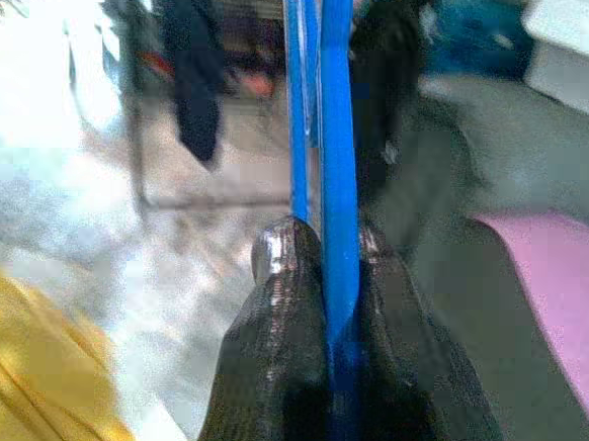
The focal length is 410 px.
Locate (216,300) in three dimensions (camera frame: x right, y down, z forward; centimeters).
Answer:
(-19.5, 20.0, 102.0)

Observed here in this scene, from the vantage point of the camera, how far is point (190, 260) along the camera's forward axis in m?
1.109

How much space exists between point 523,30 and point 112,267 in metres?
1.139

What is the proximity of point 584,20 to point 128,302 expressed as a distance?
113.2 centimetres

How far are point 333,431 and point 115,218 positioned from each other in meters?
1.240

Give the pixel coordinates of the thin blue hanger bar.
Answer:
(333, 138)

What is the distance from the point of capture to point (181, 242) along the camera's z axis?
3.796ft

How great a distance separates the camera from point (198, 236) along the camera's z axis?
1.187 meters

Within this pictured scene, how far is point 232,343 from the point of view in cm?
6.1

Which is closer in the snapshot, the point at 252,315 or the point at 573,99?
the point at 252,315

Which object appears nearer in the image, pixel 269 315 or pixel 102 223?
pixel 269 315

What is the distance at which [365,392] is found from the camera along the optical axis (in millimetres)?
60

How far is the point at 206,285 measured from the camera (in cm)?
105.1

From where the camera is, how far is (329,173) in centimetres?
7.1

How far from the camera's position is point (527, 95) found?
0.865 metres

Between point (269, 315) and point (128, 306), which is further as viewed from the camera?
point (128, 306)

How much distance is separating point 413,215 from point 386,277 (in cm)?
100.4

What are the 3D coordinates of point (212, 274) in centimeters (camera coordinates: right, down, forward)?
(-21.8, 14.3, 108.3)
